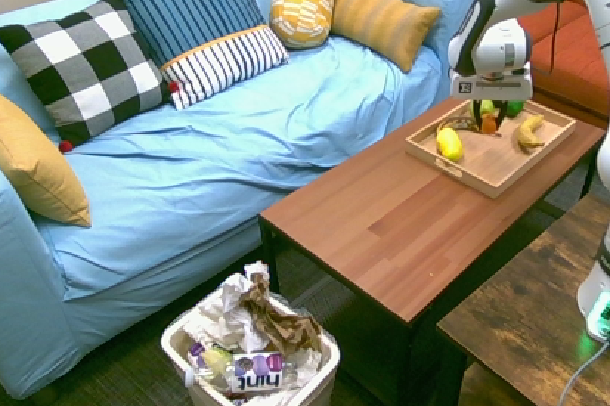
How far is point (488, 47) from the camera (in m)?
1.243
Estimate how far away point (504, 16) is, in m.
1.113
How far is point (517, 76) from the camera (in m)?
1.390
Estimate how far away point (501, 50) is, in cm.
124.7
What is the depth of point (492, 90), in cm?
143.8
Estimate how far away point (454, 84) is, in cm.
144.3
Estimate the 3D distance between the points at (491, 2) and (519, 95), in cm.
38.3
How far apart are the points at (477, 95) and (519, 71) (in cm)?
12.0
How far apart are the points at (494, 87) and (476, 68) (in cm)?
19.8
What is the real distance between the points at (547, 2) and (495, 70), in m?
0.229
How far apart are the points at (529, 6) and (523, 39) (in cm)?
17.9
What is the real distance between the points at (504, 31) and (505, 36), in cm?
1.2
